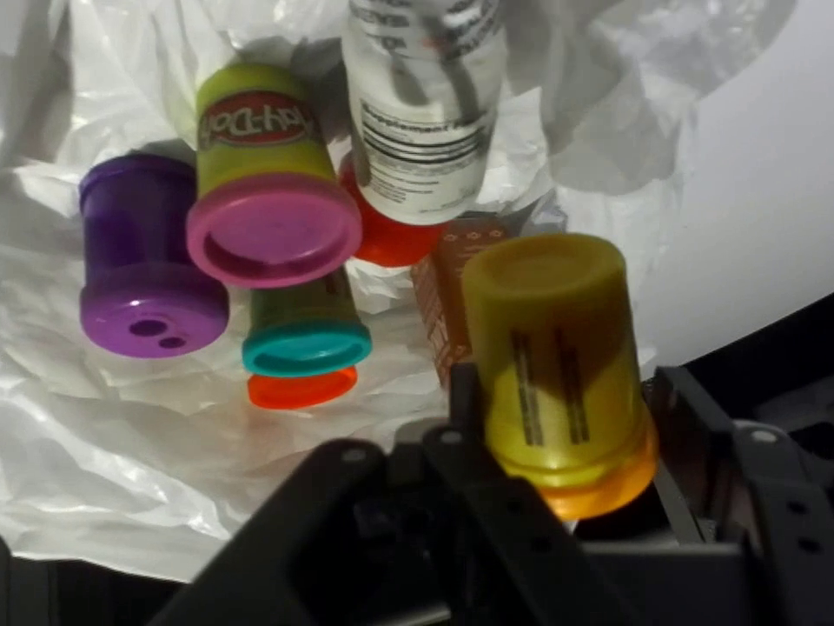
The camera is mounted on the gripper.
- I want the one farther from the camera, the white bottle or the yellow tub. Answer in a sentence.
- The white bottle, it's more distant.
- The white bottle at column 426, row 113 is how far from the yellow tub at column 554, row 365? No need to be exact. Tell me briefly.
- About 8 centimetres apart.
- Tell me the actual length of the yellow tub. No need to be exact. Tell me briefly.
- Probably 7 centimetres.
